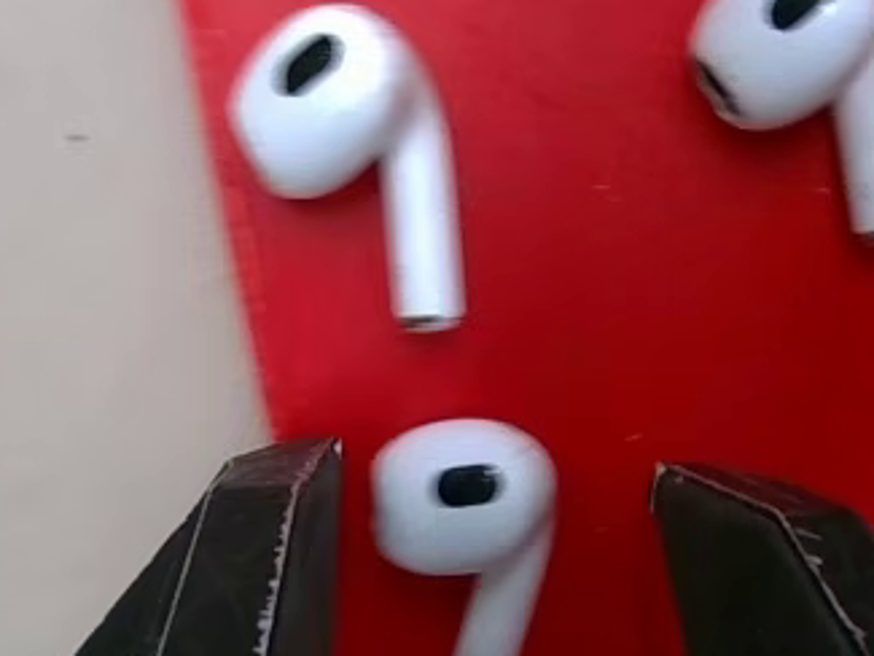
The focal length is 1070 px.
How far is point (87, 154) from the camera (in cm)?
10.9
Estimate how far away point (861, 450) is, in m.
0.117
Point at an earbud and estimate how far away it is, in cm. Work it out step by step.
Position in the image: (461, 530)
Edge pixels: (391, 564), (547, 564)
Size in pixels = 547 - 391 = 156 px
Physical size: about 1.6 cm
Distance = focal length * physical size / size in pixels = 1070 * 1.6 / 156 = 11.0 cm
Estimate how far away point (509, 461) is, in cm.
10.5
